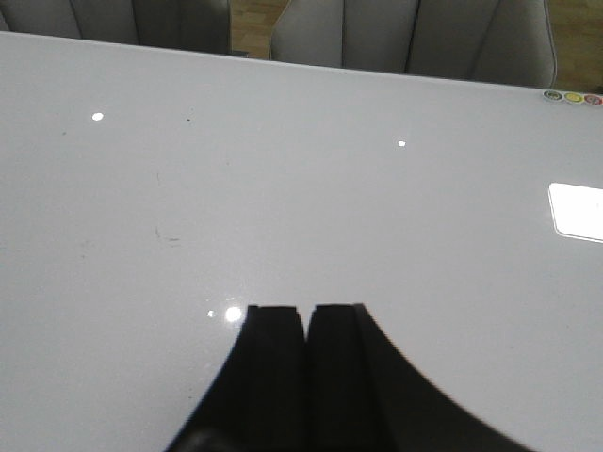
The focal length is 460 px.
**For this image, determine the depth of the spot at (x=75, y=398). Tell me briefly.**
That's 386 millimetres.

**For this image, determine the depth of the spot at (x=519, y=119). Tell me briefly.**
That's 661 millimetres.

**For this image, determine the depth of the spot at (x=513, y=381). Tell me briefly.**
That's 402 millimetres.

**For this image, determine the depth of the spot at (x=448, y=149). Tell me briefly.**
That's 614 millimetres.

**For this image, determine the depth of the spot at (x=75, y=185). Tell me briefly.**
That's 561 millimetres.

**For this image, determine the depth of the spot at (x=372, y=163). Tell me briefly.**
That's 594 millimetres.

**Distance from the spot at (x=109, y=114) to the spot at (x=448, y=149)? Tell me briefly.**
About 468 millimetres apart.

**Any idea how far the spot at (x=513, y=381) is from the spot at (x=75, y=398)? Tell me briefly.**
Around 369 millimetres, point to point.

